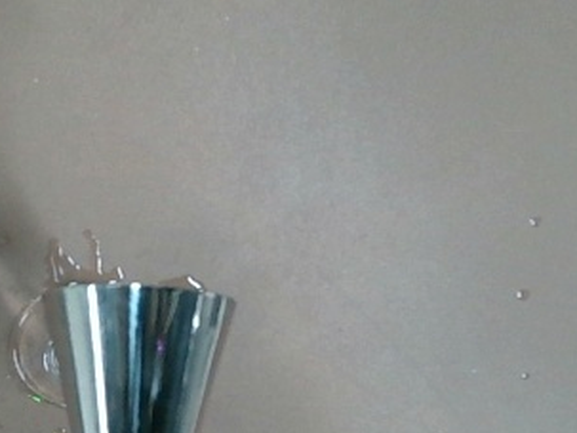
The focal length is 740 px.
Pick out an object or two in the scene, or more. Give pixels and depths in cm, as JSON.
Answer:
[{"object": "metal jigger", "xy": [134, 380], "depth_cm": 13.9}]

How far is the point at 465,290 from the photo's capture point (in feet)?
1.249

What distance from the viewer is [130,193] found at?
318mm

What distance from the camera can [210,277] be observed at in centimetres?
34.3

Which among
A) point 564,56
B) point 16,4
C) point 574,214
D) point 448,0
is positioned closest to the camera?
point 16,4

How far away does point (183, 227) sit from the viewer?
330 millimetres

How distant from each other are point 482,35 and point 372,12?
50 millimetres

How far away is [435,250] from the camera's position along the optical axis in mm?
367

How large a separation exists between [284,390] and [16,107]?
192mm

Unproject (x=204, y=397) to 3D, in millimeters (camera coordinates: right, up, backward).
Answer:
(-18, -38, -151)

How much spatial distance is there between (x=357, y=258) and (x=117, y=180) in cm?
12.0

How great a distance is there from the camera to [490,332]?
0.394 meters

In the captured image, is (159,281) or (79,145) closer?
(79,145)

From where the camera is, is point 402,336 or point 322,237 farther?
point 402,336

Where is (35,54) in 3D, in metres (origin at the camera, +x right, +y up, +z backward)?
(-0.100, 0.064, -0.287)

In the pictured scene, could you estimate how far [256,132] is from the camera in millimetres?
323

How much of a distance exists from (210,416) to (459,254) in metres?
0.148

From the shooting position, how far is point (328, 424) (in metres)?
0.392
